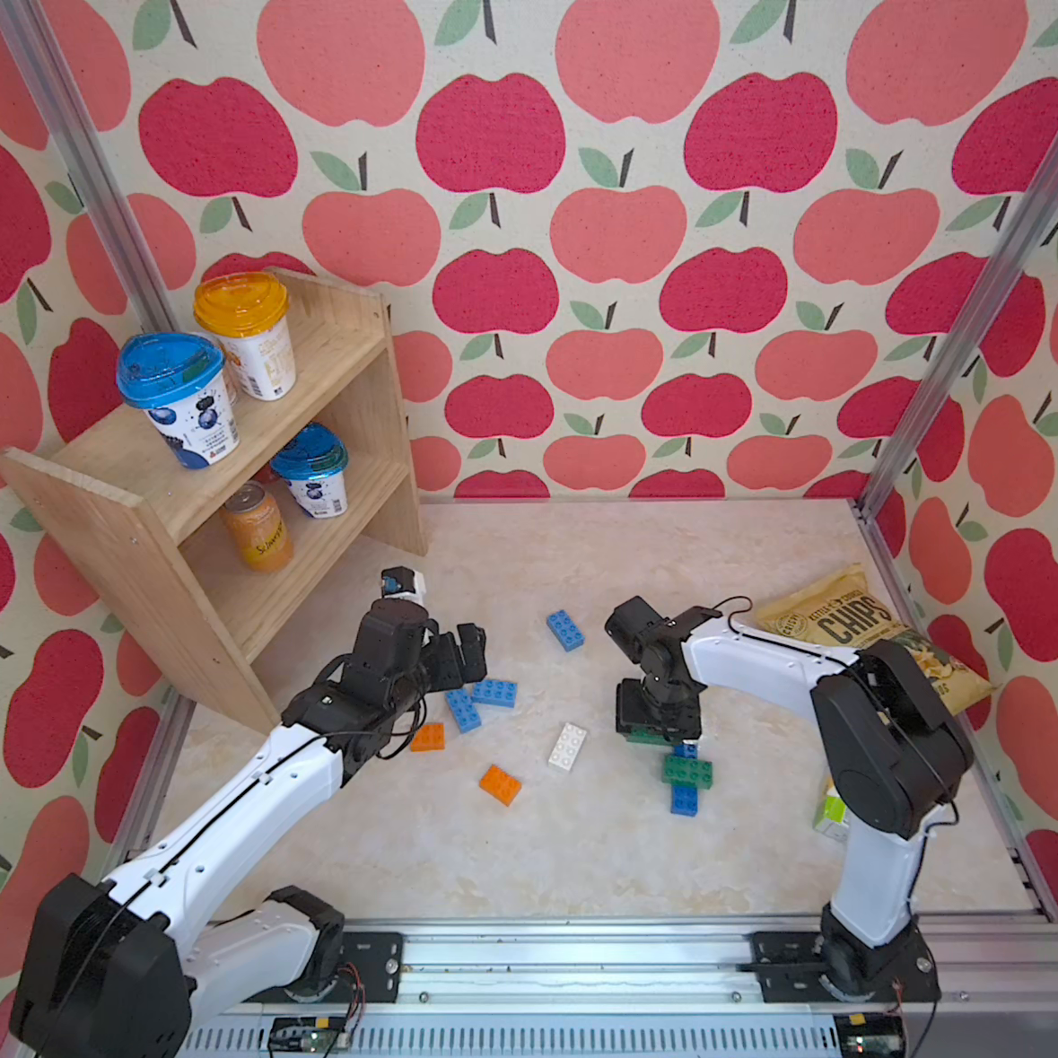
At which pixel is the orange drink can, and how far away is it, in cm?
(259, 530), 79.9 cm
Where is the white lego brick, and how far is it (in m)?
(565, 754), 0.904 m
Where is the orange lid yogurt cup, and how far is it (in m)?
(246, 308), 0.663 m
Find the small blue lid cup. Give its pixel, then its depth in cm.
(312, 462), 84.9 cm
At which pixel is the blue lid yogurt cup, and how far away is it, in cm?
(186, 391), 59.7 cm
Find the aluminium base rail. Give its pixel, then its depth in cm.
(655, 991), 74.3 cm
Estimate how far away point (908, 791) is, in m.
0.50
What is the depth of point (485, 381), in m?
1.08
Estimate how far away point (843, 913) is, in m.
0.65
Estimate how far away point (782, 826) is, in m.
0.86
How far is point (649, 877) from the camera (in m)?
0.82
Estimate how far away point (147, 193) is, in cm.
85.4
